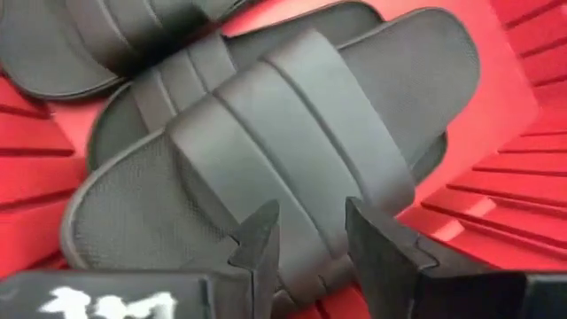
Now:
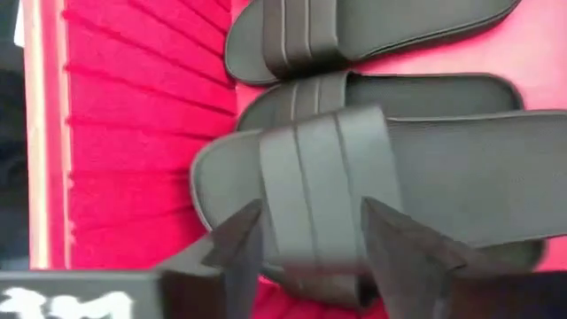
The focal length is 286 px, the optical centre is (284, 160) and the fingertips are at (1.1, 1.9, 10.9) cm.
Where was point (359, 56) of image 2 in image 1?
[220, 11]
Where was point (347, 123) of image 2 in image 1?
[289, 62]
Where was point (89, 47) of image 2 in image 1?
out of view
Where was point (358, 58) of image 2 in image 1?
[219, 16]
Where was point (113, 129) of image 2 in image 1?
out of view
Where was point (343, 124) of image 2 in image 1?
[284, 65]
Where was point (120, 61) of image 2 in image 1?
out of view
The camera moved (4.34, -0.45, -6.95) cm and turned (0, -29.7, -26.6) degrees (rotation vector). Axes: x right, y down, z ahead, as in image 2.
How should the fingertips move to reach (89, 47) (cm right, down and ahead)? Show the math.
In image 1: out of view, so can't triangulate
Depth by eye ≈ 18.0 cm
Right of the camera ≈ -12.4 cm
Down from the camera ≈ -7.2 cm
Offset = (right, down, depth) - fingertips = (-12.4, -7.2, 18.0) - (1.1, 1.9, 10.9) = (-13.5, -9.1, 7.1) cm
Between the fingers? no
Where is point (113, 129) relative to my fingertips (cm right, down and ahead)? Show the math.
In image 1: out of view, so can't triangulate
Depth by eye ≈ 18.7 cm
Right of the camera = (x - centre x) · depth / focal length = (113 - 284) · 18.7 / 286 = -11.2 cm
Down from the camera = (y - centre y) · depth / focal length = (129 - 160) · 18.7 / 286 = -2.0 cm
Offset = (right, down, depth) - fingertips = (-11.2, -2.0, 18.7) - (1.1, 1.9, 10.9) = (-12.3, -3.9, 7.8) cm
Between the fingers? no
